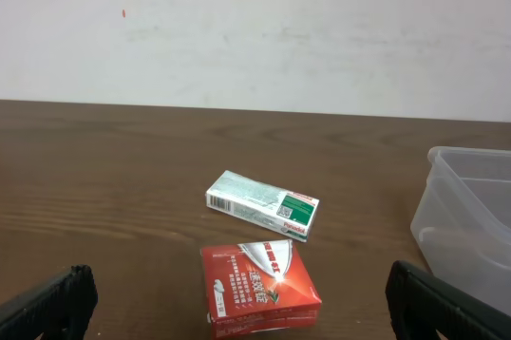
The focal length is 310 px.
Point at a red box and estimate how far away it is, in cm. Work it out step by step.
Location: (262, 295)
Edge pixels: (207, 293), (311, 281)
Apparent span = sqrt((311 - 207)**2 + (293 - 281)**2) = 105 px
Actual span ~ 8.3 cm
Distance = focal length * actual span / apparent span = 310 * 8.3 / 105 = 24.5 cm
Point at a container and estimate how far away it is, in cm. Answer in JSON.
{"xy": [473, 225], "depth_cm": 23.8}
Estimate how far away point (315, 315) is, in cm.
24.0
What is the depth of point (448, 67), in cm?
54.8
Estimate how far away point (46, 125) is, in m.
0.53
